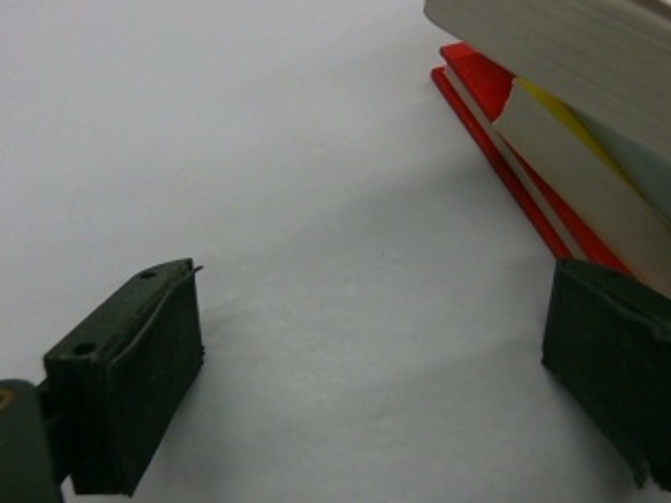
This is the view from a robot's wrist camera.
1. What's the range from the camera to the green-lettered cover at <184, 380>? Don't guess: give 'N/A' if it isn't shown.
N/A
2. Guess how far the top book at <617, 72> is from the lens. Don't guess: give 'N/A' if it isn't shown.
7.1 cm.
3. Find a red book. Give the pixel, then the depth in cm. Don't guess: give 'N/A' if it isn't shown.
<491, 116>, 12.1 cm
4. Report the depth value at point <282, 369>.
10.0 cm.
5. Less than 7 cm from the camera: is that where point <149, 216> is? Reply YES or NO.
NO.
